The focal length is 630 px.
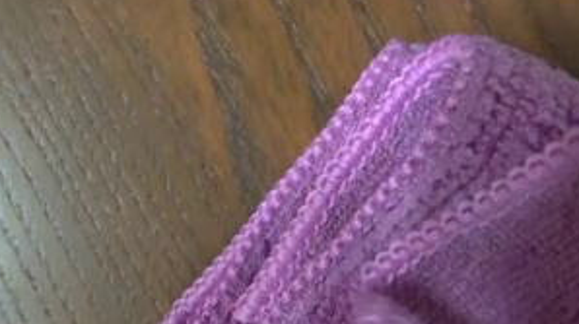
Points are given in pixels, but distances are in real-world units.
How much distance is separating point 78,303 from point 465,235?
7.5 centimetres

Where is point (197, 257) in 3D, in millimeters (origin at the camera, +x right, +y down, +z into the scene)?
(-19, 20, 127)

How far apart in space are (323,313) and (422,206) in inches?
0.86

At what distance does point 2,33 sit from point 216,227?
59mm

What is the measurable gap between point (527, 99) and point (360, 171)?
0.083 ft

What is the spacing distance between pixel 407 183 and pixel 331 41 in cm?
4.6

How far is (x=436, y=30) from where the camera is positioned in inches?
5.44

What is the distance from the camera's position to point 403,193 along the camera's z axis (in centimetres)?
9.9

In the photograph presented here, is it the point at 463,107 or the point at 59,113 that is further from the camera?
the point at 59,113

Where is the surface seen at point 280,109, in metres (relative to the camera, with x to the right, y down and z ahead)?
(-0.002, -0.010, 0.132)

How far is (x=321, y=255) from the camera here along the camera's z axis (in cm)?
10.0

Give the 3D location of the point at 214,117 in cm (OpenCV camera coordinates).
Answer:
(-1.6, -0.9, 13.0)

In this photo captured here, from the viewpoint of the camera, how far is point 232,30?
0.432 ft

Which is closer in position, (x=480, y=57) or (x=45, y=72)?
(x=480, y=57)

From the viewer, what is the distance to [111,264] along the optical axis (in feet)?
0.409

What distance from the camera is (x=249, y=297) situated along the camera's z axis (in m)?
0.104

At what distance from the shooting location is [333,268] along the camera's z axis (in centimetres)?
9.9

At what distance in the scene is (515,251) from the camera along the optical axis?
0.099 metres

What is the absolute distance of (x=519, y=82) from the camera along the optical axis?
0.325ft

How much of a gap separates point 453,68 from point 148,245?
6.6 centimetres
